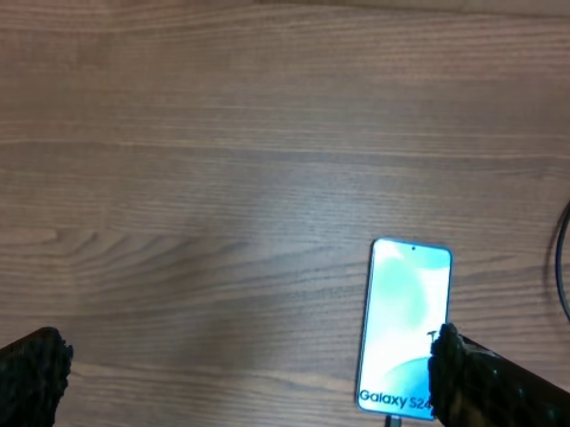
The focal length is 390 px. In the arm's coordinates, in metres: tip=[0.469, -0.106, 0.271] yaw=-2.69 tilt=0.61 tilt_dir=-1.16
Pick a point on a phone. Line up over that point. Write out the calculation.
Phone: at (410, 268)
Going straight down, the gripper lands at: (243, 294)
Offset right in the picture ≈ 0.156 m
Offset up in the picture ≈ 0.026 m
Picture right, in the arm's axes = (cos(yaw), sin(yaw)) = (cos(-2.69), sin(-2.69)) = (-0.900, -0.436)
Picture up, in the arm's axes = (-sin(yaw), cos(yaw)) = (0.436, -0.900)
Move = offset right × picture right + offset up × picture up = 0.156 × (-0.900, -0.436) + 0.026 × (0.436, -0.900) = (-0.129, -0.091) m
Target = tip + move = (0.469, -0.106) + (-0.129, -0.091) = (0.340, -0.197) m
Distance to move = √((-0.129)² + (-0.091)²) = 0.158 m
Lined up before moving (within 0.02 m)? 0.158 ≥ 0.02, so no
